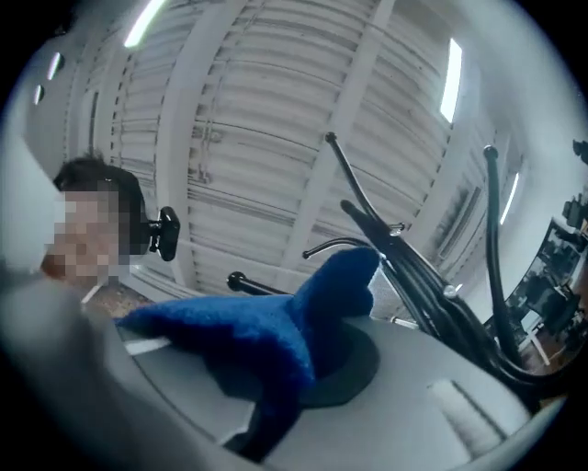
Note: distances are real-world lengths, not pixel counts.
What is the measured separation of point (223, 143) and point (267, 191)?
0.755m

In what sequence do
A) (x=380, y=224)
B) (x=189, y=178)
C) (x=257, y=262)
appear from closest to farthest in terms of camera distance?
(x=380, y=224), (x=189, y=178), (x=257, y=262)

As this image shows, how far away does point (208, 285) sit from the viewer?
2.384 metres

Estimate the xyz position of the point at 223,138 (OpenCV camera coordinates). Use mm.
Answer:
(-812, -1045, 1261)

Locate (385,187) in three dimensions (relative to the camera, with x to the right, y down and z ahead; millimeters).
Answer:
(1127, -578, 1546)

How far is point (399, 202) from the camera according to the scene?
1642mm

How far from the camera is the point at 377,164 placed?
1.411m

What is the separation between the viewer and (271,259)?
6.777 feet

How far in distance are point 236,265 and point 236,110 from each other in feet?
6.945

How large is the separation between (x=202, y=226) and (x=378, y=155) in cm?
248.0

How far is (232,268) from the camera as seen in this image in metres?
2.150

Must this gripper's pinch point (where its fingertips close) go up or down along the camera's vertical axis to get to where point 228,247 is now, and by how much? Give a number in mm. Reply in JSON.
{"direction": "down", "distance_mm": 178}

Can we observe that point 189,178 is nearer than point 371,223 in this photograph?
No

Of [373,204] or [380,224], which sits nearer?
[380,224]

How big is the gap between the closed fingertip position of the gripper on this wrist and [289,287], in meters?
2.430

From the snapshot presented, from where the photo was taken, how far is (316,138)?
51.50 inches

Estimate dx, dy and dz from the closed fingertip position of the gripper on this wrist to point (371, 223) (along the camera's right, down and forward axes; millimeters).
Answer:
(107, -66, 65)

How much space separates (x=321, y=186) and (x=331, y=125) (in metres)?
0.621

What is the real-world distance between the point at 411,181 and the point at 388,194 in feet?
1.327

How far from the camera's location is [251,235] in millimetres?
1861

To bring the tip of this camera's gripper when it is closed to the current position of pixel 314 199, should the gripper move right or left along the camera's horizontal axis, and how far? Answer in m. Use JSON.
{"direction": "right", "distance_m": 0.188}

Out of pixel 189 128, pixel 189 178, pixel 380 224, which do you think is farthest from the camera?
pixel 189 178

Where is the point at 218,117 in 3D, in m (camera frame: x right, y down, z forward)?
(-0.866, -1.269, 1.140)

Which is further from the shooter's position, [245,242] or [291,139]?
[245,242]

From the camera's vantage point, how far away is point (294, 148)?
135.8cm

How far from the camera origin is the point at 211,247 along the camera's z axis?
6.409 feet

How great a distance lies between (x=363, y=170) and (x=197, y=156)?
1.986 meters
